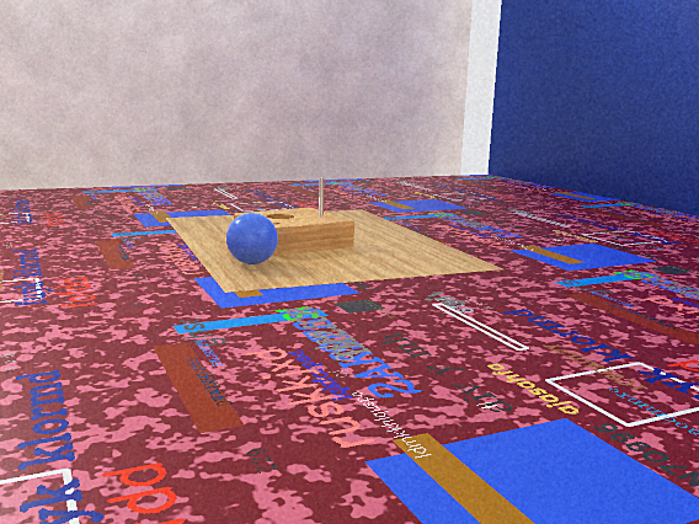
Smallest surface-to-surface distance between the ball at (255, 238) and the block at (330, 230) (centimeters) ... 0.9
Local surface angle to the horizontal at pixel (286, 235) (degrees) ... 90
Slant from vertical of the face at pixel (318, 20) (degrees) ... 0
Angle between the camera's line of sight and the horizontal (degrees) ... 14
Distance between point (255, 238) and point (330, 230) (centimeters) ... 9.2
